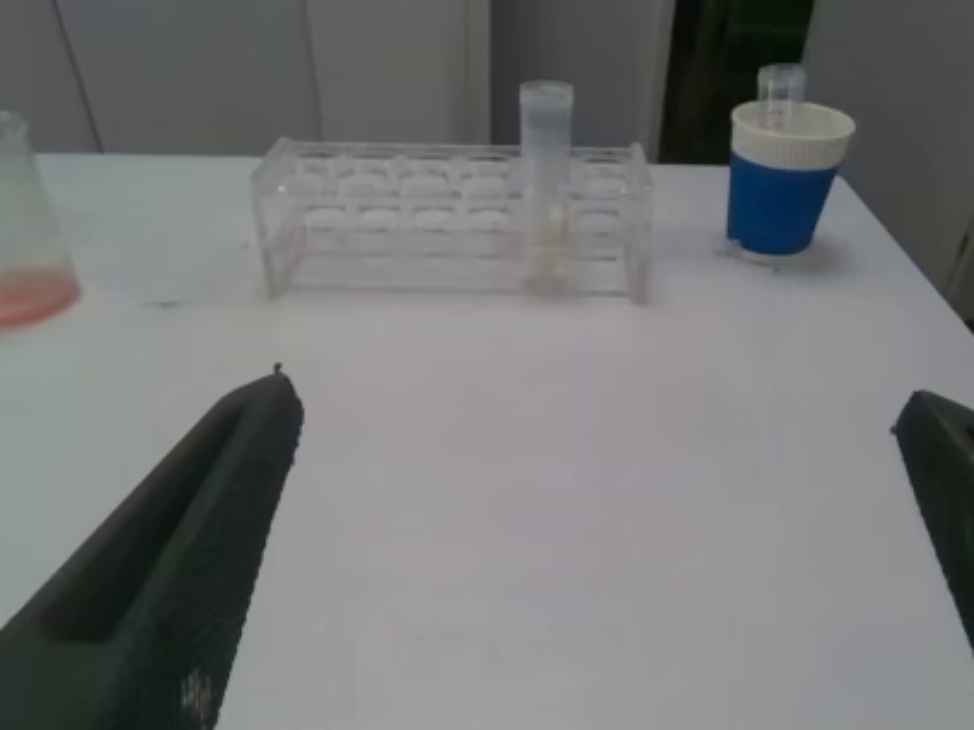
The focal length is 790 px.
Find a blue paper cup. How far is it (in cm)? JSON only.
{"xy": [789, 134], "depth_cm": 48.1}
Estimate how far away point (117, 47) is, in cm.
129.6
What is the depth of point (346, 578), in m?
0.318
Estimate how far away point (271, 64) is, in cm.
131.8
